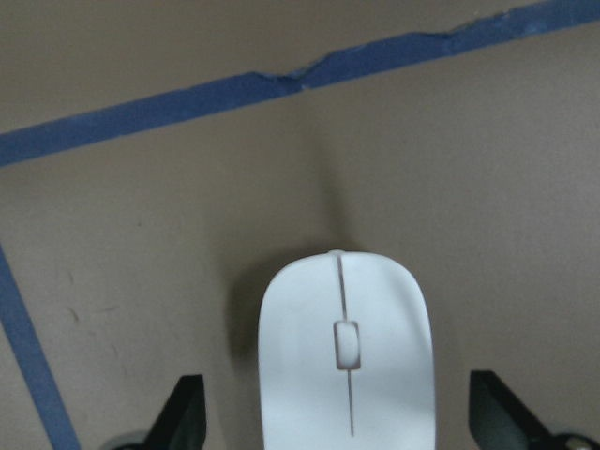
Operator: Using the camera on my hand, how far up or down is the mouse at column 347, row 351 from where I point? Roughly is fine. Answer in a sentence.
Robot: Offset is 21 millimetres up.
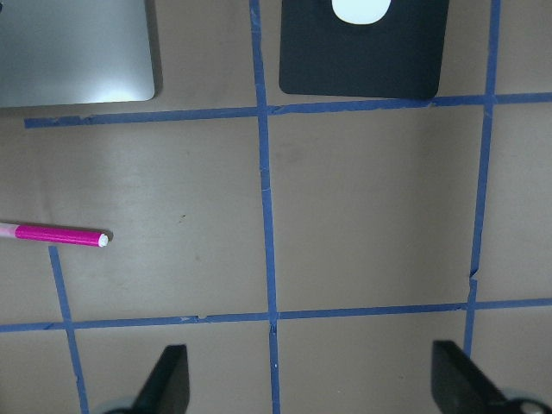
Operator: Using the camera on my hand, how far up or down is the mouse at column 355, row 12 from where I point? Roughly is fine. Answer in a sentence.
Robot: Offset is 225 millimetres up.
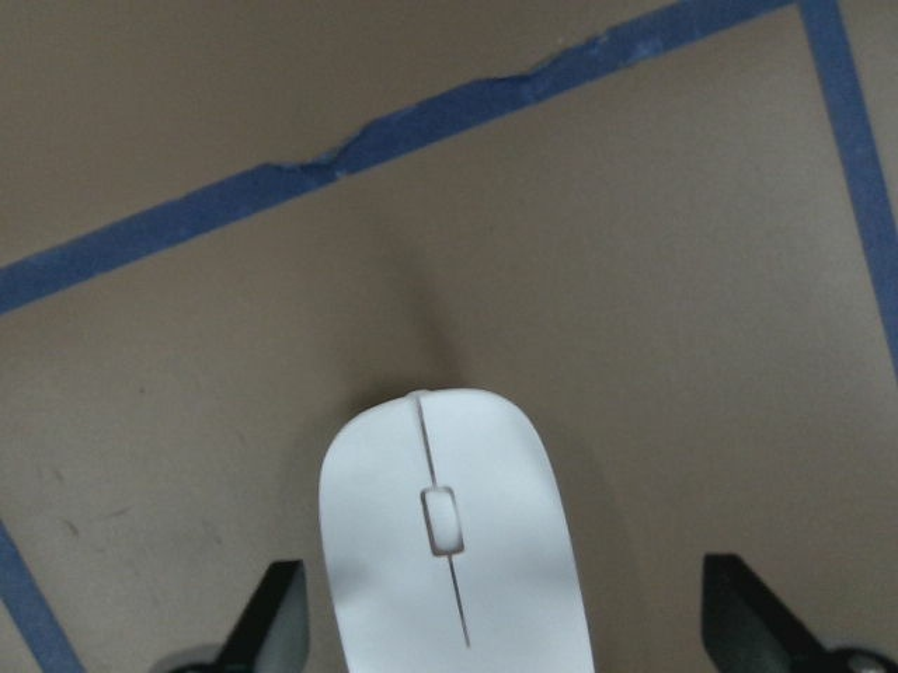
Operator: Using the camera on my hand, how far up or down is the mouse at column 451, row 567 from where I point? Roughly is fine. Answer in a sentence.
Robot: Offset is 7 millimetres up.
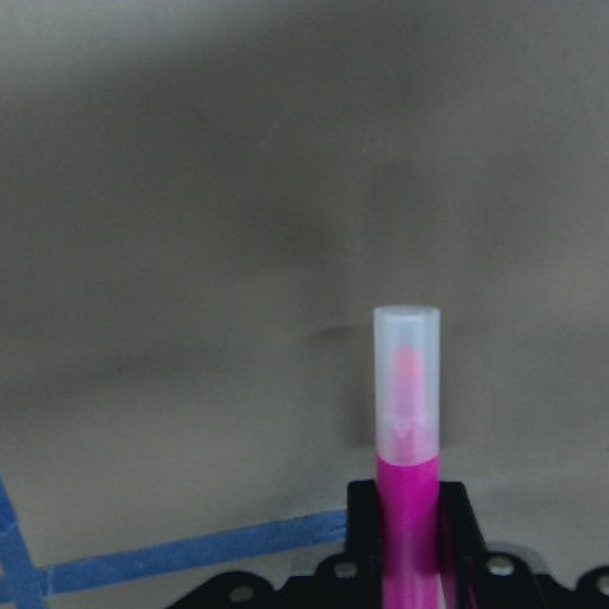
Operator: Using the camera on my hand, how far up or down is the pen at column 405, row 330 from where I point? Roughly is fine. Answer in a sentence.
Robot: Offset is 54 millimetres up.
